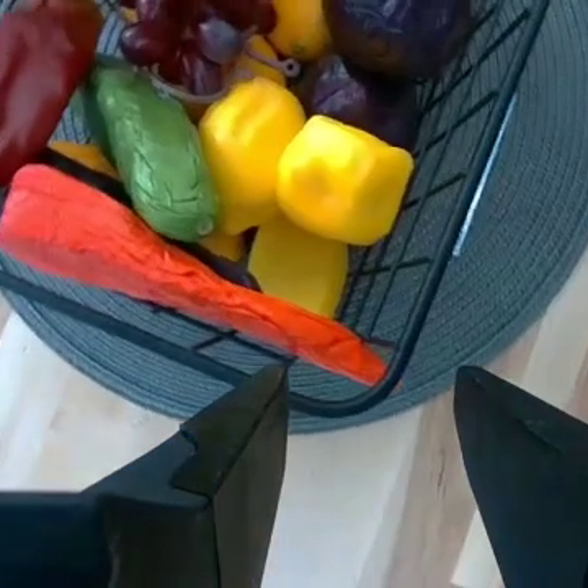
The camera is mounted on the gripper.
To tow the orange carrot near (169, 268) farther from the purple plum near (397, 25), which way should the robot drag it, right or left? -> left
Consider two statements: the red chili near (8, 100) is to the right of the green cucumber near (160, 151), and the red chili near (8, 100) is to the left of the green cucumber near (160, 151). Which statement holds, the second claim or the first claim? -> the second claim
Listing the red chili near (8, 100) and the orange carrot near (169, 268) by position from left to right, someone accidentally reversed the order. Which ended up last, the orange carrot near (169, 268) or the red chili near (8, 100)? -> the red chili
Suppose a coordinate system puts the purple plum near (397, 25) at a lower x than the green cucumber near (160, 151). Toward which image side, right or left, does x increase? -> left
